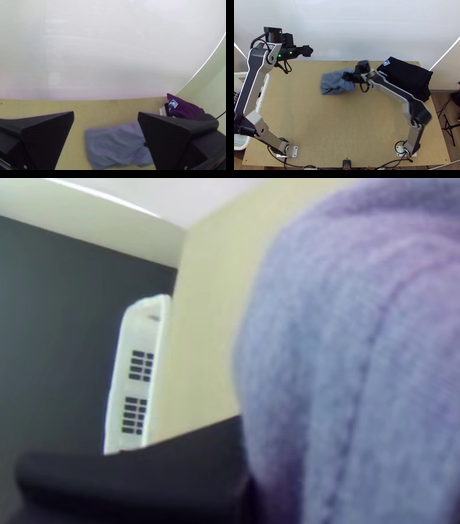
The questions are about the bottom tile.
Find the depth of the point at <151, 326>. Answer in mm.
approximately 1044 millimeters

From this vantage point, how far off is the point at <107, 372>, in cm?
approximately 154.9 centimeters

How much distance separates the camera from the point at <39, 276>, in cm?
approximately 141.8 centimeters

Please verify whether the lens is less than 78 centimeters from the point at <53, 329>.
no

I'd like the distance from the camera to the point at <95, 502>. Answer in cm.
approximately 4.4 centimeters

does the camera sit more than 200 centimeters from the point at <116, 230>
no

